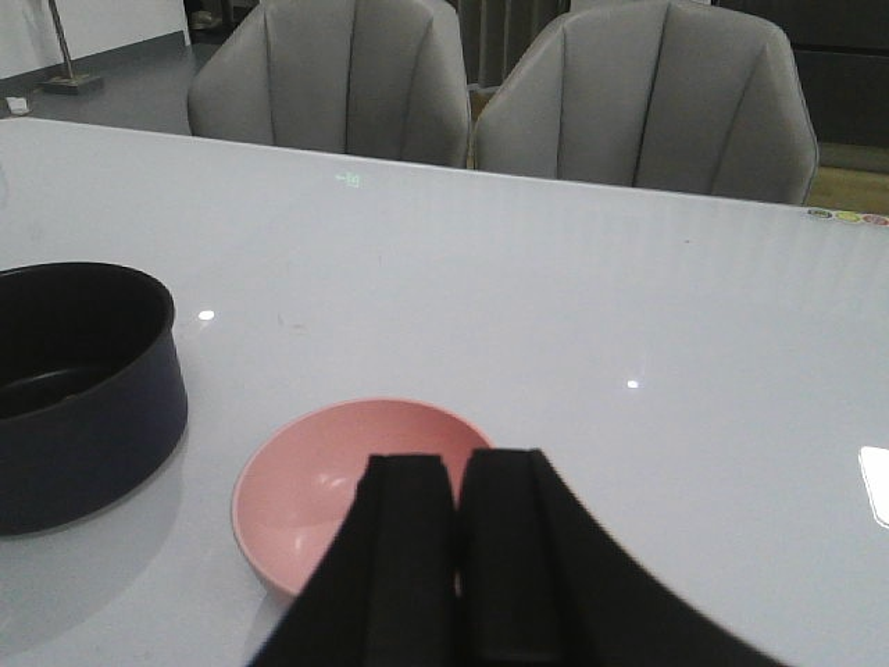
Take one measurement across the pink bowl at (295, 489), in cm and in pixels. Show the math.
Physical size ≈ 13.0 cm
Opposite edges: (238, 543), (446, 411)
Apparent size = √((446 - 238)² + (543 - 411)²) = 246 px
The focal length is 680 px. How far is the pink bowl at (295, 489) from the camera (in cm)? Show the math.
Distance = focal length · physical size / apparent size = 680 · 13.0 / 246 = 35.9 cm
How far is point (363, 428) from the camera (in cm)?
38.9
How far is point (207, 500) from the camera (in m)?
0.400
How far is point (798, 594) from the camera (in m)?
0.350
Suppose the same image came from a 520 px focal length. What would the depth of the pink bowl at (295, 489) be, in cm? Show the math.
Distance = focal length · physical size / apparent size = 520 · 13.0 / 246 = 27.5 cm
